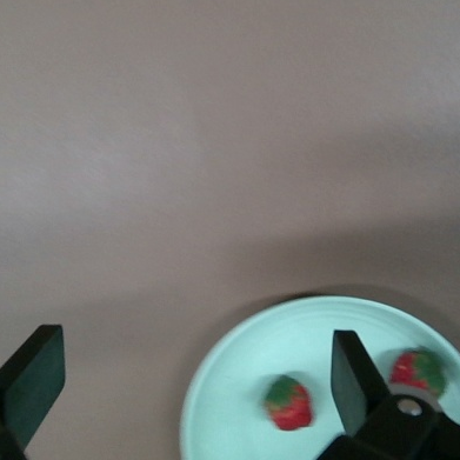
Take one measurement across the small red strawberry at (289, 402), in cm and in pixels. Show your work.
True size ≈ 2.9 cm
Opposite edges: (266, 410), (308, 396)
Apparent size = √((308 − 266)² + (410 − 396)²) = 44 px
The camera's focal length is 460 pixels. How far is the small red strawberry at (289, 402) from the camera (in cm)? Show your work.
Distance from the camera = focal length × true size ÷ apparent size = 460 × 2.9 ÷ 44 = 30.3 cm
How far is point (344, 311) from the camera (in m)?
0.30
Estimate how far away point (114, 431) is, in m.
0.34
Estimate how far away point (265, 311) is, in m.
0.32
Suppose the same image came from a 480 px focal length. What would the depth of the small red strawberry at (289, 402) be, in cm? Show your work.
Distance from the camera = focal length × true size ÷ apparent size = 480 × 2.9 ÷ 44 = 31.6 cm
